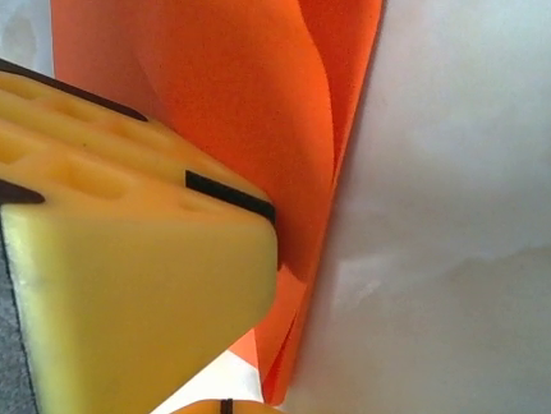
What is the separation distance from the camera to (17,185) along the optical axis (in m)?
0.051

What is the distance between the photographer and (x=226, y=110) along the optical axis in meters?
0.089

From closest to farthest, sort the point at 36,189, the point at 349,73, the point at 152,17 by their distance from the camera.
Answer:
the point at 36,189 < the point at 349,73 < the point at 152,17

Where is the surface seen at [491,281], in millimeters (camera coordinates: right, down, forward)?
(27, 10, 66)

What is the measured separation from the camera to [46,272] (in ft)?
0.160

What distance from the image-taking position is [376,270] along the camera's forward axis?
0.077m

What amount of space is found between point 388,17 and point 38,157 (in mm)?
49

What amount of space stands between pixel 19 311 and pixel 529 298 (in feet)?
0.193

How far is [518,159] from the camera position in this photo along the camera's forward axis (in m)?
0.062

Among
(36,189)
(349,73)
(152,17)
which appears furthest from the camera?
(152,17)

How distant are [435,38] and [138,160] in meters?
0.046

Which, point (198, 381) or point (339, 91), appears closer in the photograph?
point (339, 91)

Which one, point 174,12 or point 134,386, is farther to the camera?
point 174,12

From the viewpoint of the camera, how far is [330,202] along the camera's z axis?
0.257ft

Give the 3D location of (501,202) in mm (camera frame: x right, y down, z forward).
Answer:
(27, 0, 64)

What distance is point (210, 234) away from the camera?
2.51 inches

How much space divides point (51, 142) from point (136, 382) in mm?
34

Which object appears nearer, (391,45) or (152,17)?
(391,45)

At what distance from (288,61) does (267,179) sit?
0.019 m

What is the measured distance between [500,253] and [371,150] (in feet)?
0.072

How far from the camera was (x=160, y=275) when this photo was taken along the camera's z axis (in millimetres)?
59

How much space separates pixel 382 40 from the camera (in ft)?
0.231

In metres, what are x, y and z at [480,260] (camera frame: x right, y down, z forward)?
(0.026, 0.007, 0.066)
